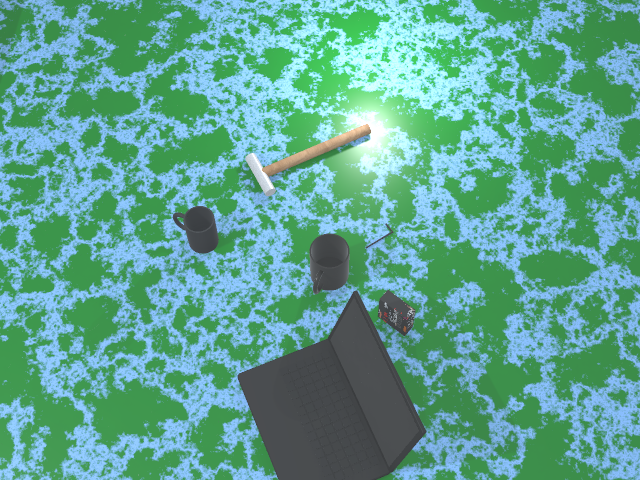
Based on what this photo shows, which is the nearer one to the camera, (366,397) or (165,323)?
(366,397)

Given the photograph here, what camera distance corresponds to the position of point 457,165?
2.298 meters

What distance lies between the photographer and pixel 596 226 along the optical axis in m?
2.215

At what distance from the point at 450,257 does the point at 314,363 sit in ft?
1.296

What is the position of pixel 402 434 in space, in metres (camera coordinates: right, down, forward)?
(0.156, 0.368, 1.856)

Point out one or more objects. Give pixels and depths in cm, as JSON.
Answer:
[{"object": "box", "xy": [396, 312], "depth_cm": 202.5}, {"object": "laptop", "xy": [334, 405], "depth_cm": 200.3}]

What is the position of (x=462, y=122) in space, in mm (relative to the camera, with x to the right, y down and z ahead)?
(342, -282, 2358)

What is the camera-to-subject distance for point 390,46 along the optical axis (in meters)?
2.473

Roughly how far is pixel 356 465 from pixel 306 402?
0.164 metres

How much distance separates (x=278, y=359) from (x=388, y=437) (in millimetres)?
295

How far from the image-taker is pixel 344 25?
8.229ft

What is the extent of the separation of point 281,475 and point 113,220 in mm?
709

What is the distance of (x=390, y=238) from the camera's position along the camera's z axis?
2205 mm

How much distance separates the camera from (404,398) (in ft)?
5.985

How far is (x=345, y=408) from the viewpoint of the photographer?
6.561 ft

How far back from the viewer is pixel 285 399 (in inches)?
79.14

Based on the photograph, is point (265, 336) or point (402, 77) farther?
point (402, 77)

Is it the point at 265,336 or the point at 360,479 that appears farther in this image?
the point at 265,336
